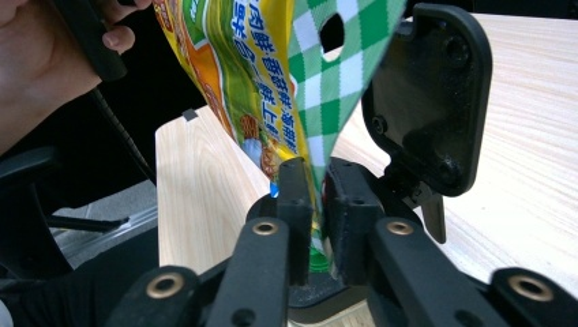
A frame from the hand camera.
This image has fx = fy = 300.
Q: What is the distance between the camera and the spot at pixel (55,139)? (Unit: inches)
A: 43.7 in.
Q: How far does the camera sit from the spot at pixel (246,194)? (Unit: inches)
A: 12.2 in.
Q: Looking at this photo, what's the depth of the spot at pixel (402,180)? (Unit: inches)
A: 5.6 in.
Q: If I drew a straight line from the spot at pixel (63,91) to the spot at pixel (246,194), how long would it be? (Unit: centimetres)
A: 19.1 cm.
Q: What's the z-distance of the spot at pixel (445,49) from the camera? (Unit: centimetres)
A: 9.4 cm.
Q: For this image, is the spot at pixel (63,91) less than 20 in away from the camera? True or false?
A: True.
